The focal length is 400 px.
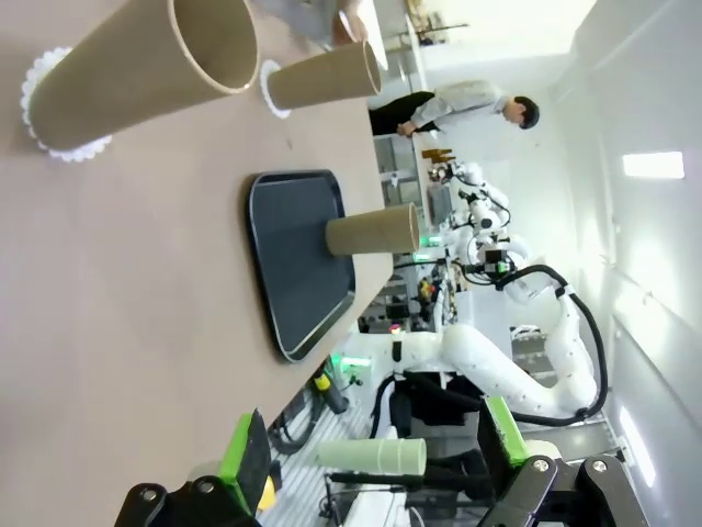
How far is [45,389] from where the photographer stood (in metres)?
0.208

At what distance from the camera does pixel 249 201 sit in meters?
0.471

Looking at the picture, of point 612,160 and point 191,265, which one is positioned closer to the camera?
point 191,265

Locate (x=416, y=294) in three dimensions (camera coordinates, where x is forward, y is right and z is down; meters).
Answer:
(2.533, 0.425, 0.158)

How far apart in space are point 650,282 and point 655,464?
1531 mm

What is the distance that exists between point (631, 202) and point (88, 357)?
142.09 inches

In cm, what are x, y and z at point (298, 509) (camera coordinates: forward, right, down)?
(77.1, -11.2, 52.9)

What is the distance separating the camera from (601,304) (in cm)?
373.1

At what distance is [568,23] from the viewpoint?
9.922ft

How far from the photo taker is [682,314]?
6.732ft

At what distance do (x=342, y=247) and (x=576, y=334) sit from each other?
742 mm

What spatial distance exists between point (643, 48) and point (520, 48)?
1.576 m

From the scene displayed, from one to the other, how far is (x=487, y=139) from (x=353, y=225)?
4841 millimetres

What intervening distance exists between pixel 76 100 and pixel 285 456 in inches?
29.86

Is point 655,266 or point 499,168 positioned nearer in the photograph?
point 655,266

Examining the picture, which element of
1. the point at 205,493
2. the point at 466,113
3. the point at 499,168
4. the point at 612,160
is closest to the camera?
the point at 205,493

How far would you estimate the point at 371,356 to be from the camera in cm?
105.7

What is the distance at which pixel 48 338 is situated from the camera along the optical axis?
21.9 centimetres

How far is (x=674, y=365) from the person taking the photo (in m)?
2.176

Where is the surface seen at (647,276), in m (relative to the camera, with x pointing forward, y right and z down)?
(2.590, 2.390, 0.050)

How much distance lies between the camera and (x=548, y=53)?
315.0 centimetres

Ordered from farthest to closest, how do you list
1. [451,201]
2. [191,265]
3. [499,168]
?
[499,168]
[451,201]
[191,265]

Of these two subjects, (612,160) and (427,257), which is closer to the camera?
(427,257)
